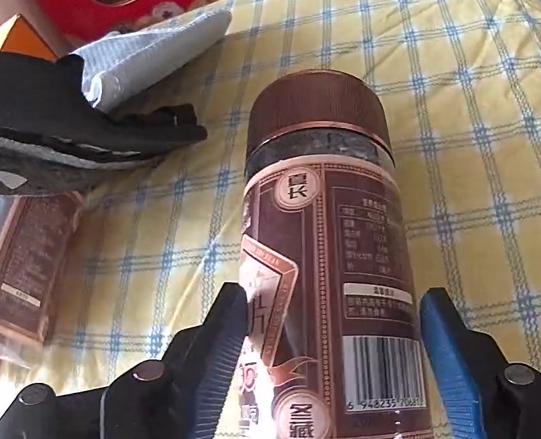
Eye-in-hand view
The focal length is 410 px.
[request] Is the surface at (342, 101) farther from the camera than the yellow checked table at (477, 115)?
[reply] no
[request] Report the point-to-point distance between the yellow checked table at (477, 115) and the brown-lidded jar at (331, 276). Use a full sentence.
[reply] A straight line from the yellow checked table at (477, 115) to the brown-lidded jar at (331, 276) would be 0.138 metres long.
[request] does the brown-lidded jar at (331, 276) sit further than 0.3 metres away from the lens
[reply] no
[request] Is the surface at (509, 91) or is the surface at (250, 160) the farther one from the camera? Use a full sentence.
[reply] From the camera's viewpoint, the farther of the surface at (509, 91) and the surface at (250, 160) is the surface at (509, 91).
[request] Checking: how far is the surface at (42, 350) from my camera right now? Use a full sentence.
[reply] Relative to the camera, the surface at (42, 350) sits at a depth of 0.220 metres.
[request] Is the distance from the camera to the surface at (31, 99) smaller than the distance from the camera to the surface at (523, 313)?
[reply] yes
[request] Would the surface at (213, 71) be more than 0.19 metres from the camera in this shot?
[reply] yes
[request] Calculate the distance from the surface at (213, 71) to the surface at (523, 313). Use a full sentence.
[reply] From the surface at (213, 71) to the surface at (523, 313) it is 0.250 metres.
